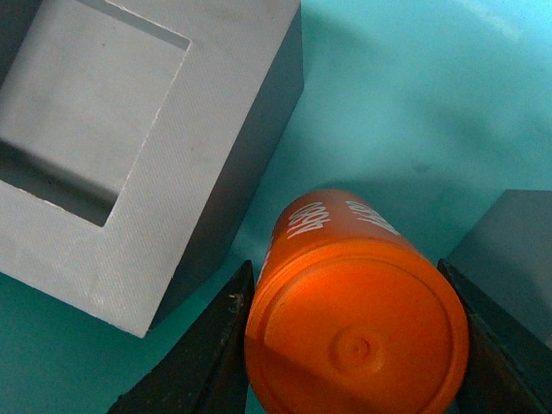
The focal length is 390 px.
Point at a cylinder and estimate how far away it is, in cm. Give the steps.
Pixel: (358, 326)
Endpoints: (253, 301), (459, 301)
Span in the image = 459 - 253 = 206 px
Physical span ≈ 4.0 cm
Depth = focal length × physical span / span in the image = 390 × 4.0 / 206 = 7.6 cm
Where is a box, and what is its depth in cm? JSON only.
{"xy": [149, 73], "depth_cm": 10.2}
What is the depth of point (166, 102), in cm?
9.1
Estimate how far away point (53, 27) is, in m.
0.104
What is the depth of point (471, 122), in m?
0.168
